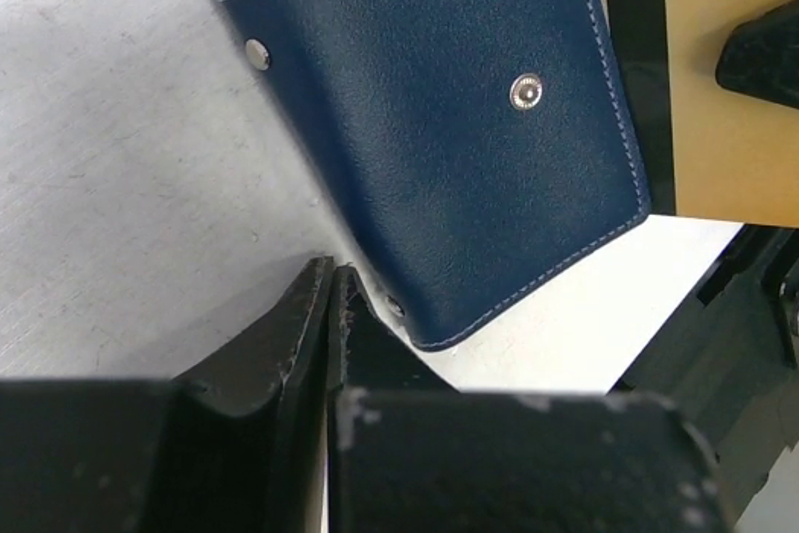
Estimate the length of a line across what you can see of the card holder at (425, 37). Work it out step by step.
Real size ≈ 7.4 cm
Edges: (319, 171), (600, 7)
Size in the image = √((600 - 319)² + (171 - 7)²) = 325 px
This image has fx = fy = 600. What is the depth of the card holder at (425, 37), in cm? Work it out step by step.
Depth = focal length · real size / size in the image = 600 · 7.4 / 325 = 13.7 cm
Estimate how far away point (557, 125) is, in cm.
14.2
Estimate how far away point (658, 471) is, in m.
0.031
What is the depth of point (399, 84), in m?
0.126
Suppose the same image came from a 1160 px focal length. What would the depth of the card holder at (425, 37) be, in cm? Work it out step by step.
Depth = focal length · real size / size in the image = 1160 · 7.4 / 325 = 26.4 cm
